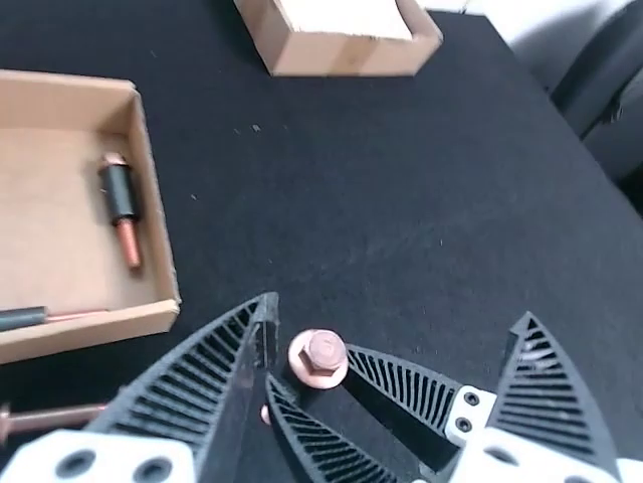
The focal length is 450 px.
In this photo, the way the bare copper bolt seen at <317, 361> must go, left or right, to reach the cardboard box seen at <61, 259> is left.
toward the cardboard box seen at <61, 259>, the camera-relative depth direction for the bare copper bolt seen at <317, 361>: farther
Vertical direction of the bare copper bolt seen at <317, 361> from the cardboard box seen at <61, 259> in the frame: down
